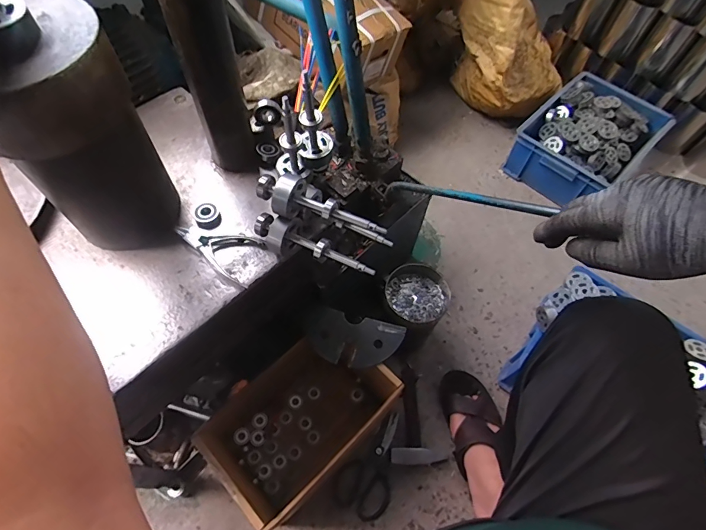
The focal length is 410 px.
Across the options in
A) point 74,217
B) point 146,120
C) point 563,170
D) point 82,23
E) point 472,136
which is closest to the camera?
point 82,23

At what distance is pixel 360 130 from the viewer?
656 millimetres

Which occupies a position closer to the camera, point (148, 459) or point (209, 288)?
point (209, 288)

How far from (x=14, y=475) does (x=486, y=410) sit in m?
0.835

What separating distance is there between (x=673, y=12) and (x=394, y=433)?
57.85 inches

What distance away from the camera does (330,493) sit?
0.798 meters

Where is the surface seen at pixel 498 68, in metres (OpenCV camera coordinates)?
(0.412, -0.558, 1.152)

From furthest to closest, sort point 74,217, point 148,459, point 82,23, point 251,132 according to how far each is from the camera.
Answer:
point 148,459 > point 251,132 > point 74,217 > point 82,23

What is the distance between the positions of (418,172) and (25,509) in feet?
3.903

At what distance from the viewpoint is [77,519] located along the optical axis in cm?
16.4

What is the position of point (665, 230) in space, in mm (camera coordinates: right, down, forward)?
(240, -26, 311)

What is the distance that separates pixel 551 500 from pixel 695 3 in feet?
4.878

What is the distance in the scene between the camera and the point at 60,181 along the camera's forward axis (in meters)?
0.424

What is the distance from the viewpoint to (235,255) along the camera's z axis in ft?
1.764

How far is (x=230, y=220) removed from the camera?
56.9cm

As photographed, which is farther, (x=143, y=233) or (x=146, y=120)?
(x=146, y=120)

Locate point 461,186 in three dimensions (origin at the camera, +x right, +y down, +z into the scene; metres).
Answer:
(0.335, -0.242, 1.253)

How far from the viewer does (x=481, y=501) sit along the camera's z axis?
733 mm

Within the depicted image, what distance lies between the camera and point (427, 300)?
2.677ft

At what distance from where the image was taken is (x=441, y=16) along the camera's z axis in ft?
4.298

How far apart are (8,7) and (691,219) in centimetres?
56.2

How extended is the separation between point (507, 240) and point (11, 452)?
109.0cm
